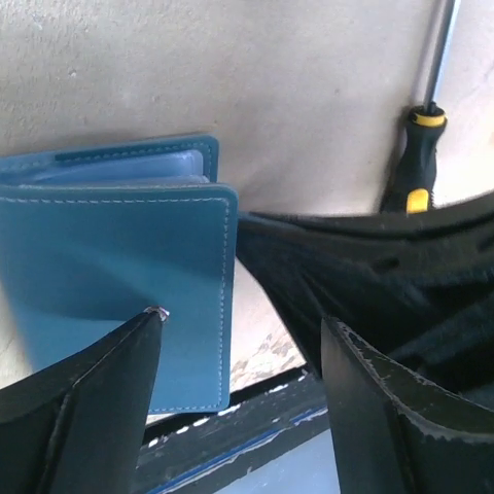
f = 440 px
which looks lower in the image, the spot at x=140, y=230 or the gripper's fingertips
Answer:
The gripper's fingertips are lower in the image.
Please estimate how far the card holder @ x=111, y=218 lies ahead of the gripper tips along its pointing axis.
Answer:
The card holder: 0.5 centimetres.
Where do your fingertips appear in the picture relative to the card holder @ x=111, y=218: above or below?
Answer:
The fingertips appear below the card holder @ x=111, y=218 in the picture.
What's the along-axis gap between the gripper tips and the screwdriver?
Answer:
The screwdriver: 10.7 centimetres.
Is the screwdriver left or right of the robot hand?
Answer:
The answer is right.
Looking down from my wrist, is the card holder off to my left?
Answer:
yes
